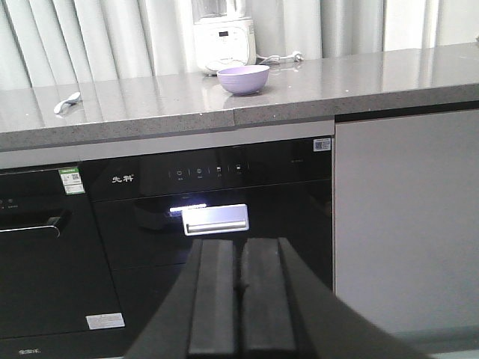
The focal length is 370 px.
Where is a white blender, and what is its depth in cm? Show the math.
Location: (223, 28)
Opposite edges: (195, 37), (254, 33)
Apparent span = sqrt((254 - 195)**2 + (37 - 33)**2) = 59 px
True span ~ 19.3 cm
Depth = focal length * true span / apparent span = 370 * 19.3 / 59 = 121.0 cm
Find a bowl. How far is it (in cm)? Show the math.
Location: (242, 80)
Opposite edges: (218, 80), (266, 80)
Apparent span = 266 - 218 = 48 px
True span ~ 11.8 cm
Depth = focal length * true span / apparent span = 370 * 11.8 / 48 = 91.0 cm
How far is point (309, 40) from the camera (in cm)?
137.6
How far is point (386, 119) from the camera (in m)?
0.85
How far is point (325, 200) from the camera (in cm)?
92.7
